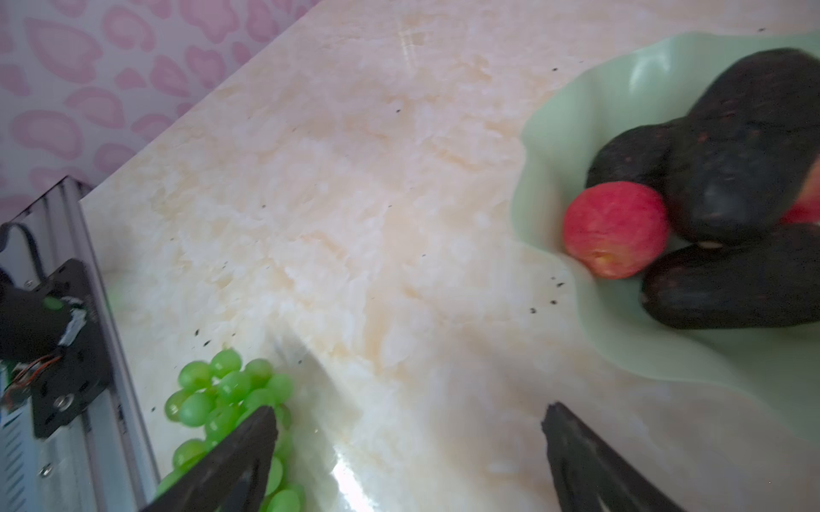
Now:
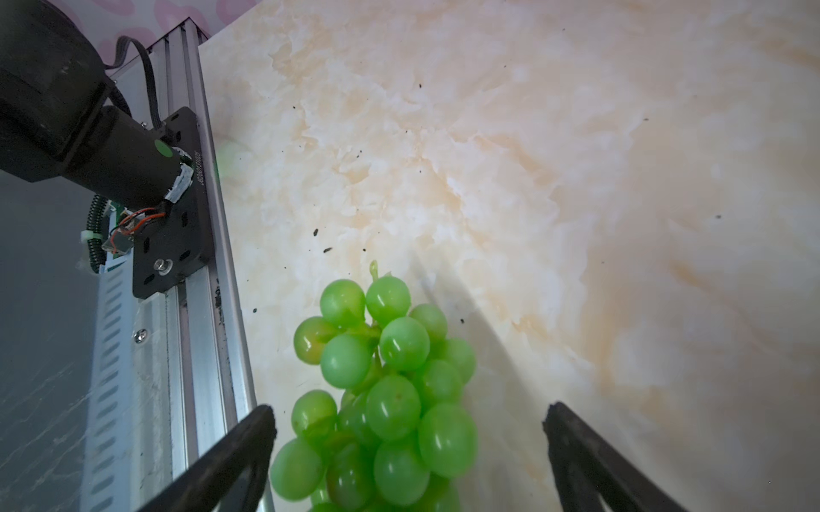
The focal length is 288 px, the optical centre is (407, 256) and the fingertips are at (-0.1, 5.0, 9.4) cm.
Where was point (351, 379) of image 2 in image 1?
[200, 417]
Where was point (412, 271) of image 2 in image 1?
[267, 338]
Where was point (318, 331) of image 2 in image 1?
[181, 399]
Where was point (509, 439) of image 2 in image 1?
[330, 426]
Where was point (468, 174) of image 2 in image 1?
[297, 262]
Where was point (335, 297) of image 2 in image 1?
[187, 374]
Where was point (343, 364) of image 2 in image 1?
[193, 410]
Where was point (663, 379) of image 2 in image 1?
[404, 356]
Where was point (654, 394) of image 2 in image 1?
[400, 366]
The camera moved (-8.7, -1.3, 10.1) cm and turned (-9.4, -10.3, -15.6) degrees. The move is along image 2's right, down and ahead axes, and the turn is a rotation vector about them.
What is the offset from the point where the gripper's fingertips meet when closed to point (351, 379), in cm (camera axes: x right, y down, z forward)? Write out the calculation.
In image 1: (200, 417)
Lens distortion: small
Without the rotation = (200, 417) rotated by (9.4, 10.3, 15.6) degrees = (255, 303)
Shift in x = 255 - 351 = -96 px
Pixels from centre = 255 - 407 = -152 px
Depth = (focal length * move right - pixels from centre * move ahead) / shift = (288 * (-8.7) - (-152) * 10.1) / (-96) = (-2505.6 - (-1535.2)) / (-96) = -970.4 / (-96) = 10.1 cm
Right of the camera ≈ -1.9 cm
Down from the camera ≈ 4.0 cm
Offset = (right, down, depth) - fingertips = (-1.9, 4.0, 10.1) - (-0.1, 5.0, 9.4) = (-1.8, -1.0, 0.7) cm
Would the fingertips close on that exact spot? maybe
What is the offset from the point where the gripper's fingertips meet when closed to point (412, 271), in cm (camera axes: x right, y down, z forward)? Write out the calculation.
In image 1: (267, 338)
Lens distortion: small
Without the rotation = (267, 338) rotated by (9.4, 10.3, 15.6) degrees = (319, 255)
Shift in x = 319 - 412 = -93 px
Pixels from centre = 319 - 407 = -88 px
Depth = (focal length * move right - pixels from centre * move ahead) / shift = (288 * (-8.7) - (-88) * 10.1) / (-93) = (-2505.6 - (-888.8)) / (-93) = -1616.8 / (-93) = 17.4 cm
Right of the camera = (x - centre x) * depth / focal length = (412 - 407) * 17.4 / 288 = 0.3 cm
Down from the camera = (y - centre y) * depth / focal length = (271 - 256) * 17.4 / 288 = 0.9 cm
Offset = (right, down, depth) - fingertips = (0.3, 0.9, 17.4) - (-0.1, 5.0, 9.4) = (0.4, -4.1, 8.0) cm
Would the fingertips close on that exact spot? no
